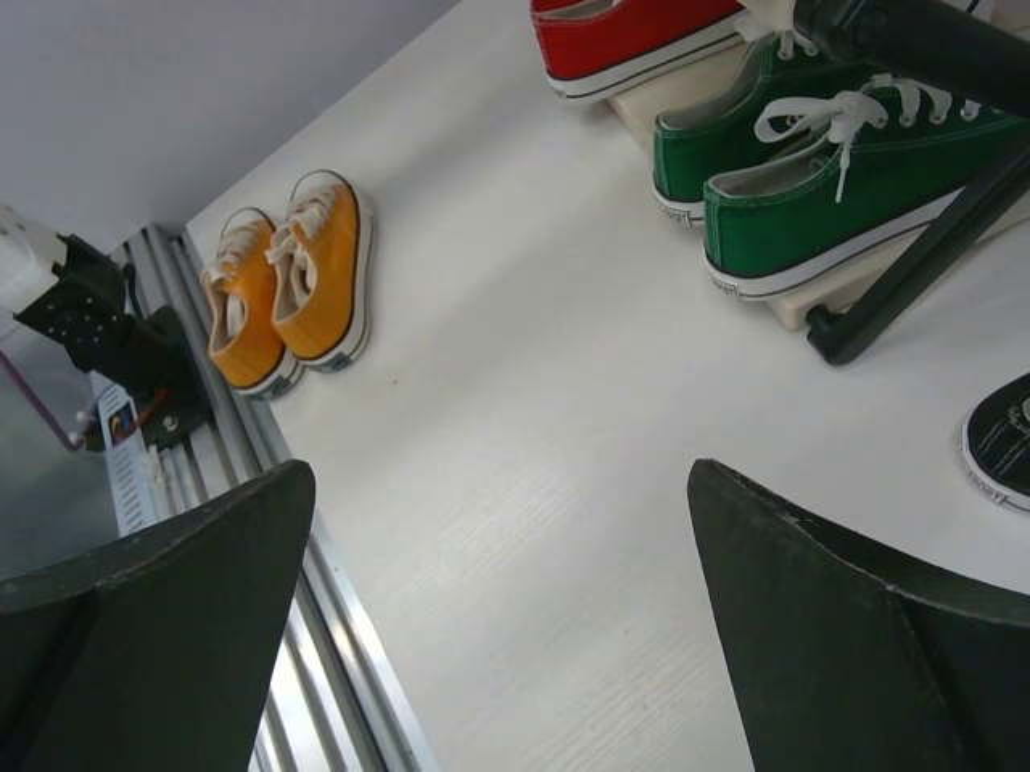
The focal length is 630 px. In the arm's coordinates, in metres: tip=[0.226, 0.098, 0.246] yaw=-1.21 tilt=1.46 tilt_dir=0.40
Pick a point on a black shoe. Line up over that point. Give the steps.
Black shoe: at (995, 433)
Where the gripper would land: (659, 658)
Offset right in the picture ≈ 0.179 m
Offset up in the picture ≈ 0.082 m
Picture right, in the arm's axes = (cos(yaw), sin(yaw)) = (cos(-1.21), sin(-1.21)) = (0.353, -0.936)
Picture up, in the arm's axes = (-sin(yaw), cos(yaw)) = (0.936, 0.353)
Move = offset right × picture right + offset up × picture up = 0.179 × (0.353, -0.936) + 0.082 × (0.936, 0.353) = (0.140, -0.139) m
New position = tip + move = (0.226, 0.098) + (0.140, -0.139) = (0.366, -0.041) m
Distance to move = √(0.140² + (-0.139)²) = 0.197 m
Lined up before moving (within 0.02 m)? 0.197 ≥ 0.02, so no
